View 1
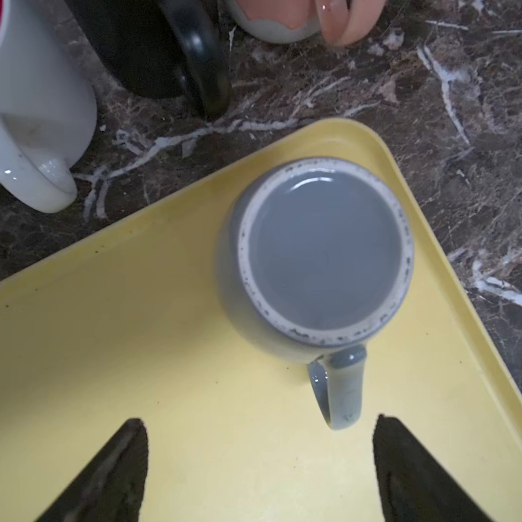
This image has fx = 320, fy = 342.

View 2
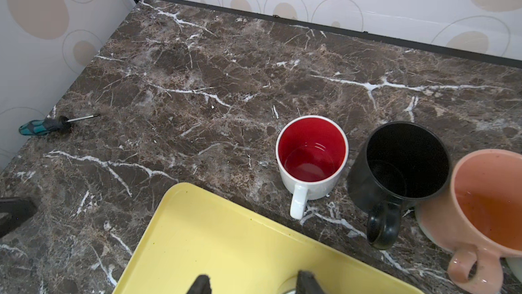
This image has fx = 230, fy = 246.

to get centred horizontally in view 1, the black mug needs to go right.
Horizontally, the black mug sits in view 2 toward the right.
